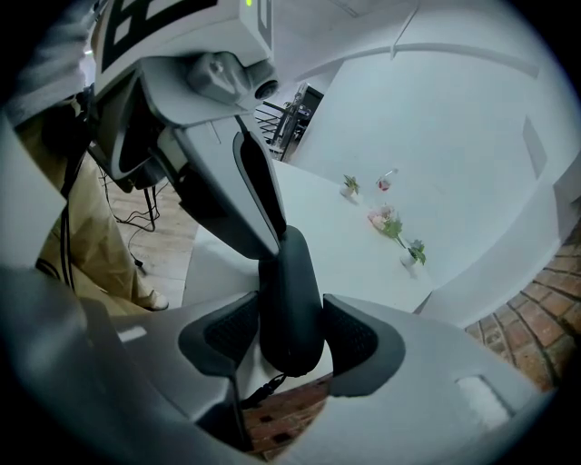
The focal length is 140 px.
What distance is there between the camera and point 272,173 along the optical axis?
0.126 meters

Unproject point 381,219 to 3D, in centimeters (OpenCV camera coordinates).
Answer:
(32.4, -2.5, 43.6)

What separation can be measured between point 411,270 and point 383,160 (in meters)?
0.690

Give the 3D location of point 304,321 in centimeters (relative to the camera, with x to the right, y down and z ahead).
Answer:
(1.0, 6.6, 8.4)

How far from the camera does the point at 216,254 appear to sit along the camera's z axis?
157 mm

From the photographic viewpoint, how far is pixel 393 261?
1.133ft

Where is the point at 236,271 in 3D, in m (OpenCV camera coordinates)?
(-0.066, 0.054, 0.154)

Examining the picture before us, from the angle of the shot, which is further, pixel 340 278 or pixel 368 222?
pixel 368 222

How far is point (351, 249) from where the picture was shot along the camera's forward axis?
0.951ft

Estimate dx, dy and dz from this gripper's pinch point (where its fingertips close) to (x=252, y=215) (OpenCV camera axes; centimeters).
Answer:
(-1.3, -5.9, -3.5)

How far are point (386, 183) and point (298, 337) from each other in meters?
0.674

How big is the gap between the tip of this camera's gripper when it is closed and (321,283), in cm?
10.8

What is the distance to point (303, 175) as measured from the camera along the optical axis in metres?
0.498

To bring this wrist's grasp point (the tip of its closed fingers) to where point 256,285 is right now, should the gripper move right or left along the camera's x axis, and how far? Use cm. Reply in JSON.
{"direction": "left", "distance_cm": 3.4}

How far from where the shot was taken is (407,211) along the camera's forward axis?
0.546 metres

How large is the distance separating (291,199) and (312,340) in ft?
0.961

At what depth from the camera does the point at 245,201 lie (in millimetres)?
68

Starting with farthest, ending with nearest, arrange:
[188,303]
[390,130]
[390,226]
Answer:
[390,130]
[390,226]
[188,303]

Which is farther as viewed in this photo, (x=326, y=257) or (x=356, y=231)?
(x=356, y=231)

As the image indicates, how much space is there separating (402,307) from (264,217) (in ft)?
1.144

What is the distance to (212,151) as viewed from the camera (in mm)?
49

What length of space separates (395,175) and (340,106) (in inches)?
50.70

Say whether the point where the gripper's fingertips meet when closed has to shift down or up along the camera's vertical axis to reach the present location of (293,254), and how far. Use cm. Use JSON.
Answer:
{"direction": "up", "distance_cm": 2.9}

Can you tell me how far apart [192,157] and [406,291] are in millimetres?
444

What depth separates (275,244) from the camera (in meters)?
0.092

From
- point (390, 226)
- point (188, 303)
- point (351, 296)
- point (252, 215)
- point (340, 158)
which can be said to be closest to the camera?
point (252, 215)

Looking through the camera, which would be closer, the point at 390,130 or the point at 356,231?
the point at 356,231
